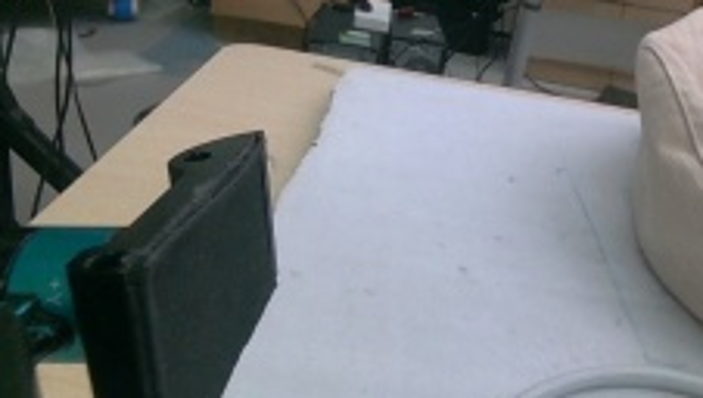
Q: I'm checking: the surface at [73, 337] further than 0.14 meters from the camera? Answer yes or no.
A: No.
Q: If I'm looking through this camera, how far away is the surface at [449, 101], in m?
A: 0.422 meters.
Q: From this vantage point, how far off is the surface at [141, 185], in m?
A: 0.329 meters.
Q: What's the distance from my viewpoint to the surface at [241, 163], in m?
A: 0.094 meters.
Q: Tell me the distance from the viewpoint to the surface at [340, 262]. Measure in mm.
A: 255 millimeters.
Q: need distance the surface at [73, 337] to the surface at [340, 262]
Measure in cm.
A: 17.9 centimeters.
